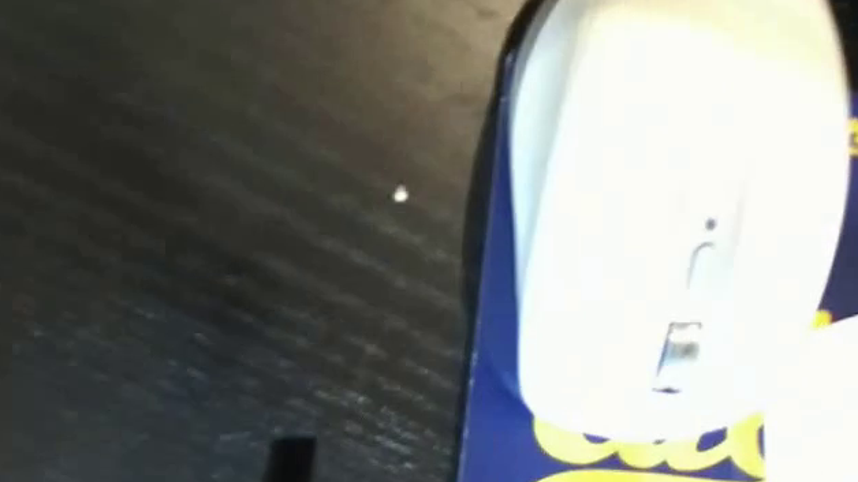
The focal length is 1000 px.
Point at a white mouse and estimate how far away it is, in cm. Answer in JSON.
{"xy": [682, 81], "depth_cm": 17.6}
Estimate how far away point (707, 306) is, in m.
0.191
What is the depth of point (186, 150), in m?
0.200
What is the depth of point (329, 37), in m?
0.199
